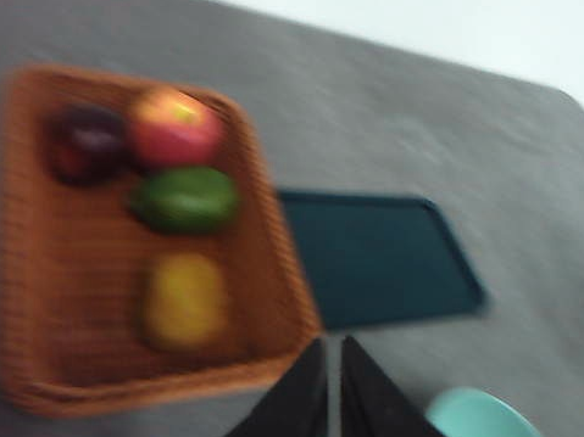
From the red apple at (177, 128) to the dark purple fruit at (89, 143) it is 7 cm.
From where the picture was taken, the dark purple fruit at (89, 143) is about 43 cm away.
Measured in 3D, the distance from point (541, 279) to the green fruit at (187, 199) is 46 cm.
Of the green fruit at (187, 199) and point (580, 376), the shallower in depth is the green fruit at (187, 199).
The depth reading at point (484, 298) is 59 cm.
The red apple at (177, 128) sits 45 cm from the camera.
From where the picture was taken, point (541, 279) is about 67 cm away.
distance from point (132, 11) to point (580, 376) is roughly 66 cm
